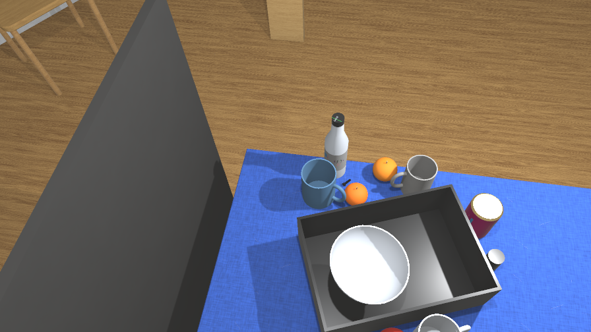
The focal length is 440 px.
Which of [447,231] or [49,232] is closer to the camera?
[49,232]

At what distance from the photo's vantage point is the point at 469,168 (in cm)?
200.0

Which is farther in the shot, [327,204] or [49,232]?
[327,204]

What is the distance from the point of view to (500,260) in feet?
3.34

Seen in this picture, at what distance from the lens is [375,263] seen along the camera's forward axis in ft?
3.24

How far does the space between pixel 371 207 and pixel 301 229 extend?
0.18 m

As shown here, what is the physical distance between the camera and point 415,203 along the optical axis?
3.552 feet

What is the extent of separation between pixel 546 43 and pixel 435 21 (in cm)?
60.2

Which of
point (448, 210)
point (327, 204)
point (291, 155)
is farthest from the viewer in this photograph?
point (291, 155)

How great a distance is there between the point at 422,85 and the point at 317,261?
1486 millimetres

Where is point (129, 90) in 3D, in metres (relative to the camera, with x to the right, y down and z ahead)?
(-0.295, -0.134, 0.780)

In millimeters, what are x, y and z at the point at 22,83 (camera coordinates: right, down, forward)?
(-1492, -448, 2398)

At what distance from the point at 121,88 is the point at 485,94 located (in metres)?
1.95

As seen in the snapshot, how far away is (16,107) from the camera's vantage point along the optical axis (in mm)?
2308

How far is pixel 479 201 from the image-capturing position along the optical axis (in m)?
1.03

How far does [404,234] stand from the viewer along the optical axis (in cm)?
111.2

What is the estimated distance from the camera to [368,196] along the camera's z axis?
3.859ft

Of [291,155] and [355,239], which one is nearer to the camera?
[355,239]

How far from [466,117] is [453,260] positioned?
126.6cm

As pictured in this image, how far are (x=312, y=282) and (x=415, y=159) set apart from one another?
1.399ft

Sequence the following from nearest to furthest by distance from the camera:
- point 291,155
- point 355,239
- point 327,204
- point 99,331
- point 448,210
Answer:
point 99,331
point 355,239
point 448,210
point 327,204
point 291,155

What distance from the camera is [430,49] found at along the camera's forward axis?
2416 mm

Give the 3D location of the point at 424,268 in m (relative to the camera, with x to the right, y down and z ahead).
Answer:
(0.312, 0.248, 1.063)
